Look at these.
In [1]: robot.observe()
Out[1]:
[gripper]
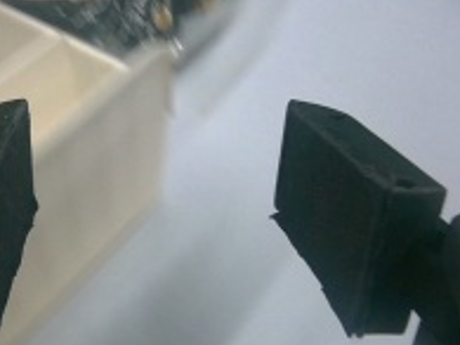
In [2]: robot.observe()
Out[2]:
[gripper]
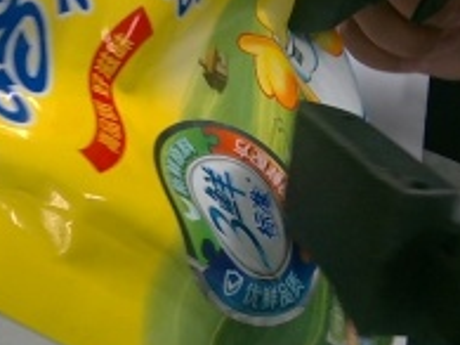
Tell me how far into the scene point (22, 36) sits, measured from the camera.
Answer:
I'd say 0.084 m.
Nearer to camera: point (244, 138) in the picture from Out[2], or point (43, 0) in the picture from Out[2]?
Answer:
That would be point (43, 0) in the picture from Out[2].
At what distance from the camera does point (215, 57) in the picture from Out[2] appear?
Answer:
0.116 m, roughly.
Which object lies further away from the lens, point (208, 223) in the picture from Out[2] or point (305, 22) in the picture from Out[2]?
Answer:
Point (305, 22) in the picture from Out[2] is the more distant one.
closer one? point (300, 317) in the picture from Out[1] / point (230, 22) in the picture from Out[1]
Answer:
It looks like point (300, 317) in the picture from Out[1] is nearer.
